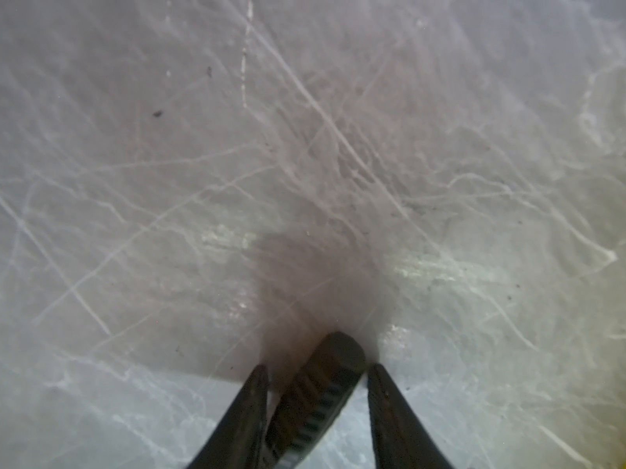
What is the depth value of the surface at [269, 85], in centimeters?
7.1 cm
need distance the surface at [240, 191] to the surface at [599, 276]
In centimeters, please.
11.8 cm
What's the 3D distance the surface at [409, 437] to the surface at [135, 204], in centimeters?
9.6 cm
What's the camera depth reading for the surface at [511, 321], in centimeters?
8.9 cm
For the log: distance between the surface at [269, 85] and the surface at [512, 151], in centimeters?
7.1 cm
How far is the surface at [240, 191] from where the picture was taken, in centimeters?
8.0 cm
